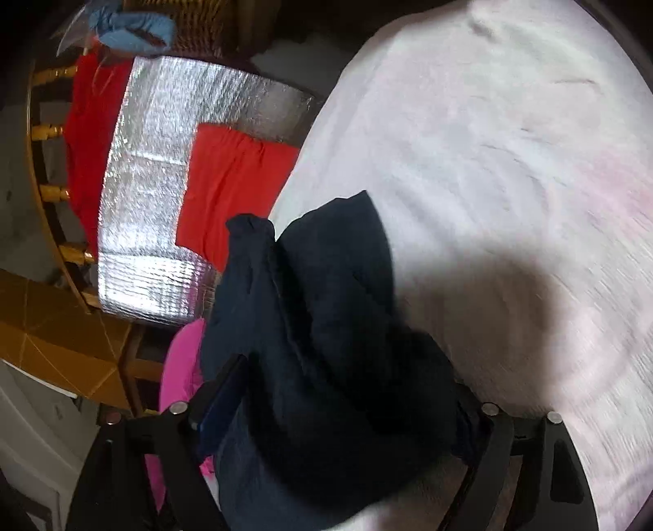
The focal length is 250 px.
<question>What's the distance from my viewpoint to the sheet at column 489, row 143?
(A) 97 millimeters
(B) 185 millimeters
(C) 354 millimeters</question>
<answer>A</answer>
<question>Could you work out the distance between the point at column 131, row 389 and the point at column 247, row 114?
(A) 1109 millimeters
(B) 2121 millimeters</question>
<answer>A</answer>
<question>Tell me how far into the scene the point at column 377, row 175 sits, measured from the camera.
(A) 98 millimeters
(B) 185 millimeters</question>
<answer>B</answer>
<question>camera distance: the point at column 400, row 240 less than the point at column 247, row 114?
(A) Yes
(B) No</question>
<answer>A</answer>
